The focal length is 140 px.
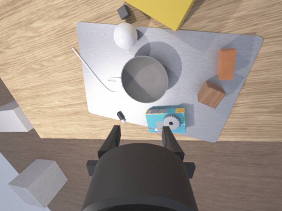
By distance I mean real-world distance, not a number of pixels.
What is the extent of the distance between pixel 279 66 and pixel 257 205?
2.319m

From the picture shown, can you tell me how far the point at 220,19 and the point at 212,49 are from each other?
0.069m

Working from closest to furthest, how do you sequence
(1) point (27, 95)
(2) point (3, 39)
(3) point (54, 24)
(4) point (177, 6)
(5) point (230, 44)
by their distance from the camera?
(4) point (177, 6) → (5) point (230, 44) → (3) point (54, 24) → (2) point (3, 39) → (1) point (27, 95)

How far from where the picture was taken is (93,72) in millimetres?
516

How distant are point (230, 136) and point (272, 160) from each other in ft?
4.967

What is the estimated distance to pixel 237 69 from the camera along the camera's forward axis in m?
0.378

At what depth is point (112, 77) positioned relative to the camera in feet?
1.645

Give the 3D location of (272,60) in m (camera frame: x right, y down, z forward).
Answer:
(0.331, -0.114, 0.349)

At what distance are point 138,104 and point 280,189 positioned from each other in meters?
2.156

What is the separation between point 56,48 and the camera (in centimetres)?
51.7

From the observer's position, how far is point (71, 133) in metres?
0.737

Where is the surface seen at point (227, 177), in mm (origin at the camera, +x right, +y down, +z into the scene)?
(1087, 906, 1724)

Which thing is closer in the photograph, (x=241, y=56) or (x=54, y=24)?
(x=241, y=56)

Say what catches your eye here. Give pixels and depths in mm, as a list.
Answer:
- cube (210, 94): 379 mm
- bowl (144, 79): 466 mm
- box (158, 117): 485 mm
- gear (172, 119): 451 mm
- block (226, 64): 342 mm
- ball (125, 35): 360 mm

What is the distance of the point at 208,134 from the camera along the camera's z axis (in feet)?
1.631

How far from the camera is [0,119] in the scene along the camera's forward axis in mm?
1333

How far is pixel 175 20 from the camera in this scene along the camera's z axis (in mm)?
299

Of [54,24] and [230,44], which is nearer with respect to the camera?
[230,44]
